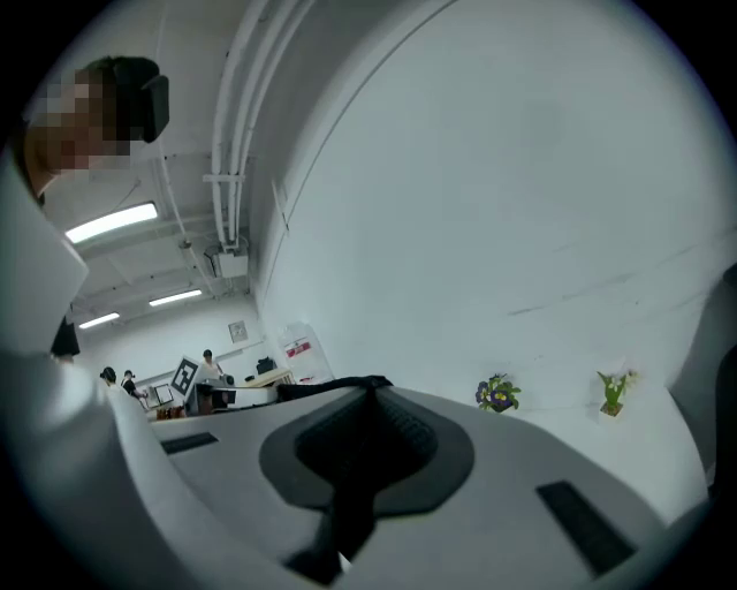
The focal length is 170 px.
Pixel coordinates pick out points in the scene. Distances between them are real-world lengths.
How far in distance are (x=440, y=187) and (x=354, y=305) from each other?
0.653 m

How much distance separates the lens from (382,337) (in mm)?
777

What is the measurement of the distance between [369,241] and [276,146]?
1.788 metres

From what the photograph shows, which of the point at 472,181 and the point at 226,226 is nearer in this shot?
the point at 472,181

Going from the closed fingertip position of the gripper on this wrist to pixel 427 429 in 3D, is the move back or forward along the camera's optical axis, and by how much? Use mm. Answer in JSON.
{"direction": "back", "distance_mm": 47}

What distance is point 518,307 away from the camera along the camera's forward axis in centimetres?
35.8

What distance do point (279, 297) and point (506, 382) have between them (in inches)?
92.29

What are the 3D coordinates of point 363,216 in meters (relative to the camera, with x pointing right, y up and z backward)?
(-0.029, 0.357, -0.705)

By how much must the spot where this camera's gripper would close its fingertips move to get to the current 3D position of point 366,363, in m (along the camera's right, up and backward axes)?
(-0.011, -0.307, -0.817)

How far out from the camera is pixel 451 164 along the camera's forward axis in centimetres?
39.4

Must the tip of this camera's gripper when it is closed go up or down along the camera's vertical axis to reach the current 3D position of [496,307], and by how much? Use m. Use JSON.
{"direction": "up", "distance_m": 0.030}

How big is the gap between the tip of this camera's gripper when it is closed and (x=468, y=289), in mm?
458

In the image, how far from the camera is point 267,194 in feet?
5.732

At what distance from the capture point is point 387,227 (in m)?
0.626

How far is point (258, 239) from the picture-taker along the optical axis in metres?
2.492

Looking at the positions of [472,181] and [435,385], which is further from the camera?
[435,385]

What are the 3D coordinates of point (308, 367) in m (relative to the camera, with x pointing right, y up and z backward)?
(-0.496, -0.549, -1.291)

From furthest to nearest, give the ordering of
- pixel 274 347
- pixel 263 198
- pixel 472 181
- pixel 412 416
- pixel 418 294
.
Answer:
pixel 274 347 > pixel 263 198 > pixel 418 294 > pixel 472 181 > pixel 412 416

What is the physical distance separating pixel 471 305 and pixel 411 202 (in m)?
0.381

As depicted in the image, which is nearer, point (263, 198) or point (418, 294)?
point (418, 294)

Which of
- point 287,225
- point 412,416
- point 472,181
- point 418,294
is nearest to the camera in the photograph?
point 412,416

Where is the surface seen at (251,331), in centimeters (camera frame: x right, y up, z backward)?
(-357.7, -99.0, -459.7)

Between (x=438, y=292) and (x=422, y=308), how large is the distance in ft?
0.288

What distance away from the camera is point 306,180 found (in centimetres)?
101.6

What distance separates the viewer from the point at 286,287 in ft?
5.820

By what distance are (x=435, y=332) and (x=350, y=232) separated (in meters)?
0.583

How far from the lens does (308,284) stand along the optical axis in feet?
4.268
